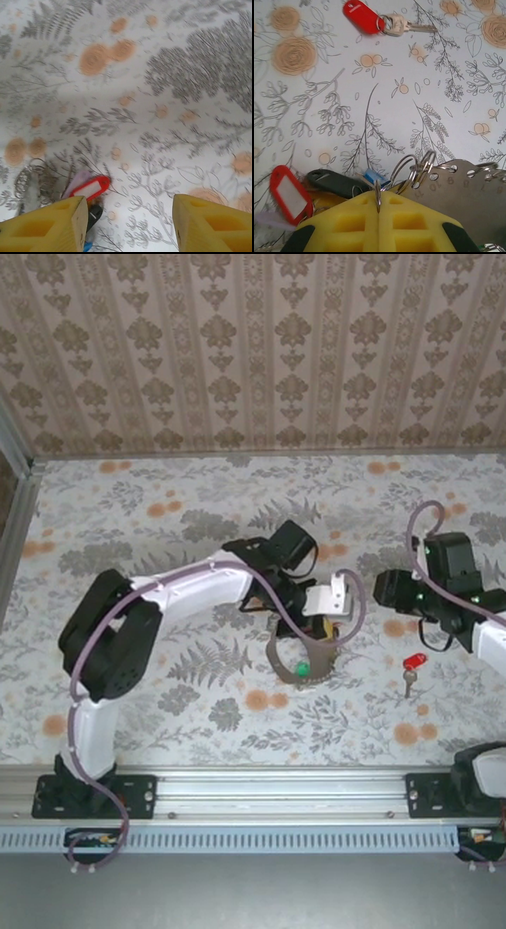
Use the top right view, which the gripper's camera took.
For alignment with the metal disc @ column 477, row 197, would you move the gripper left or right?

I'm going with right.

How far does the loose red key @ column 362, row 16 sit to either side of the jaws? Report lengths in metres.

0.014 m to the left.

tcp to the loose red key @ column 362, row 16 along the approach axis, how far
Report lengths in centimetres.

15.1 cm from the fingertips.

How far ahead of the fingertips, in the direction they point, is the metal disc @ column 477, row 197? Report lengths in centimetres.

1.2 cm or so.

